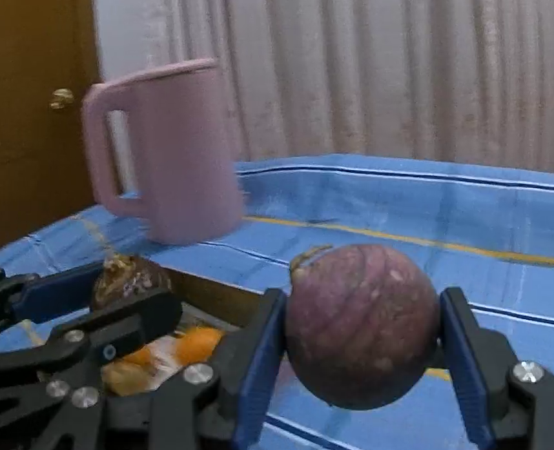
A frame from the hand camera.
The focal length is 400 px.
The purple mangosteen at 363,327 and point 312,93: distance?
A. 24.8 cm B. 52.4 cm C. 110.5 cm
C. 110.5 cm
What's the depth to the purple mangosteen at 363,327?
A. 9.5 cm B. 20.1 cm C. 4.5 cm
A. 9.5 cm
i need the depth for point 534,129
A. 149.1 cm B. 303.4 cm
A. 149.1 cm
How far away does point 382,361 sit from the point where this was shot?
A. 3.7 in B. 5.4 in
A. 3.7 in
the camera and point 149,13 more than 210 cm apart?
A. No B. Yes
A. No
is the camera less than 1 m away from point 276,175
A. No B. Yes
B. Yes
